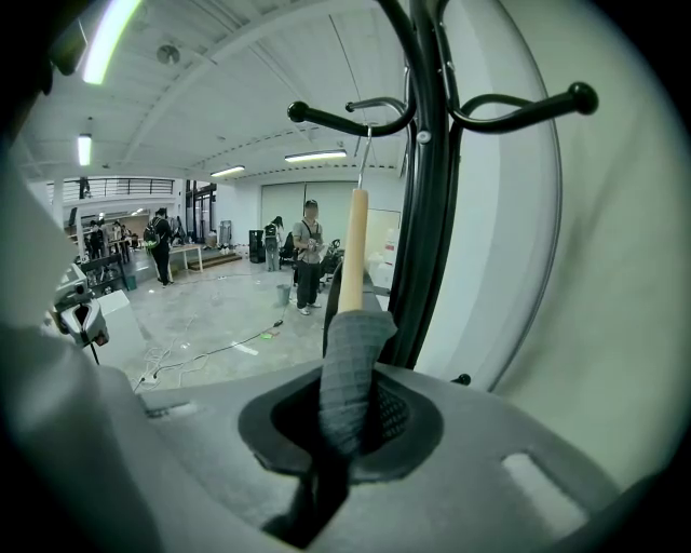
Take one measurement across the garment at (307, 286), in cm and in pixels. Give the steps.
Actual size: about 58.9 cm
Opposite edges: (307, 303), (309, 264)
Apparent size = sqrt((309 - 307)^2 + (303 - 264)^2) = 39 px
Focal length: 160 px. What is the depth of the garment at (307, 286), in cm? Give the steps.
Distance from the camera = focal length * actual size / apparent size = 160 * 58.9 / 39 = 241.6 cm
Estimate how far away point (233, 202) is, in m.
4.50
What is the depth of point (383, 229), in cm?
355.9
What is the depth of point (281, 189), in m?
4.31
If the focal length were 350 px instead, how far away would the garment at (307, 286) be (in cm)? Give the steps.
Distance from the camera = focal length * actual size / apparent size = 350 * 58.9 / 39 = 528.6 cm
